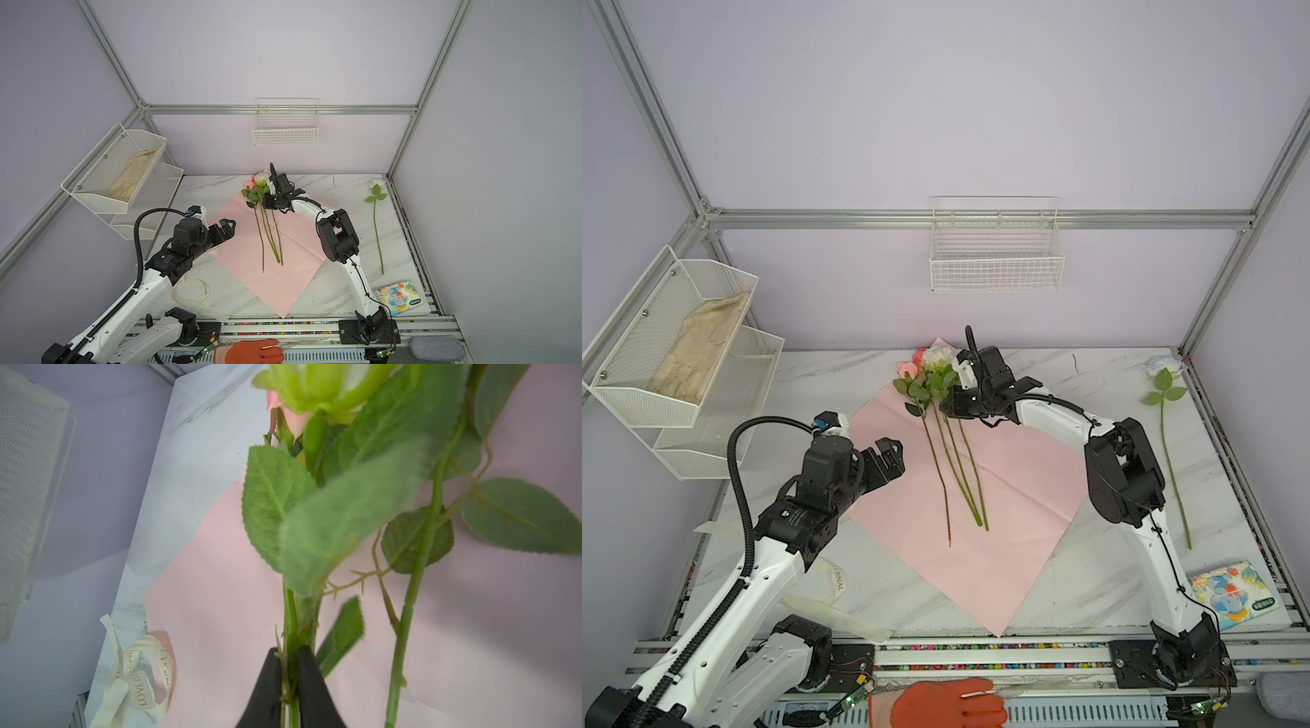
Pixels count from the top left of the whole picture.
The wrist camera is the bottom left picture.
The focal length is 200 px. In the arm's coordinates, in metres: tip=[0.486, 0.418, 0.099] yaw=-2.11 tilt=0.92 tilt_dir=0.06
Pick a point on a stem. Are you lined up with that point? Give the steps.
Stem: at (290, 615)
Going straight down, the gripper lands at: (343, 633)
Gap right in the picture ≈ 0.009 m (measured in the arm's xy plane; from this camera angle, the point appears left of the landing spot)
Gap up in the picture ≈ 0.017 m
Picture right, in the arm's axes = (cos(yaw), sin(yaw)) = (cos(-2.11), sin(-2.11)) = (-0.513, -0.858)
Picture up, in the arm's axes = (-sin(yaw), cos(yaw)) = (0.858, -0.513)
Move = gap right * picture right + gap up * picture up = 0.009 * (-0.513, -0.858) + 0.017 * (0.858, -0.513) = (0.010, -0.016) m
Target = tip + move = (0.486, 0.418) + (0.010, -0.016) = (0.496, 0.402) m
Distance to move = sqrt(0.010^2 + (-0.016)^2) = 0.019 m
Lined up (within 0.02 m)? 0.019 < 0.02, so yes
